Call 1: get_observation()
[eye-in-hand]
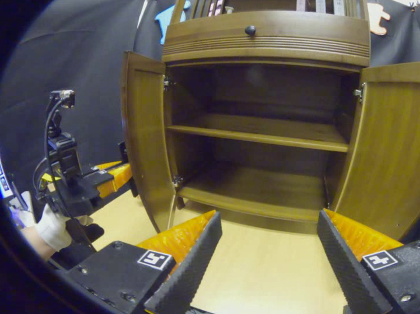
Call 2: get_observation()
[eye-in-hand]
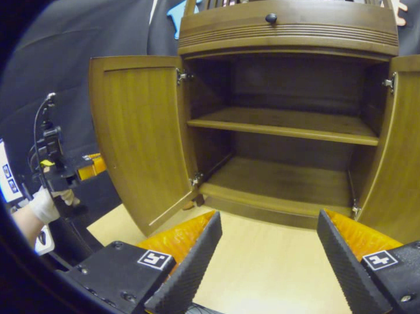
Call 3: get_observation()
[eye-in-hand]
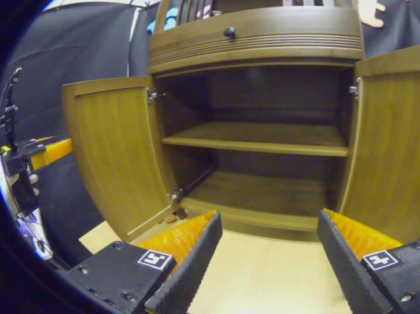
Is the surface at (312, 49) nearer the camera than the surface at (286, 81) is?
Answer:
Yes.
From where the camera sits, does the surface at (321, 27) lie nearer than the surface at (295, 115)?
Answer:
Yes.
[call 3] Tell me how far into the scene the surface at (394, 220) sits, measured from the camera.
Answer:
131 millimeters.
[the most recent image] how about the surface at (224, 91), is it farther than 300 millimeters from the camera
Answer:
Yes.
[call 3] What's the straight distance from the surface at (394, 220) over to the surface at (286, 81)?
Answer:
654 millimeters.
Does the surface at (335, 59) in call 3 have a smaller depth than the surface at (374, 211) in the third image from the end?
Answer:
No.
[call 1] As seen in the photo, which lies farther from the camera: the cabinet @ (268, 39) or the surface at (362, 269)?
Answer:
The cabinet @ (268, 39).
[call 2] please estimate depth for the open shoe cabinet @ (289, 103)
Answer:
668 millimeters.
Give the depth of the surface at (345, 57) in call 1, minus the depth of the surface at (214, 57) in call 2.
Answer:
-219 millimeters.
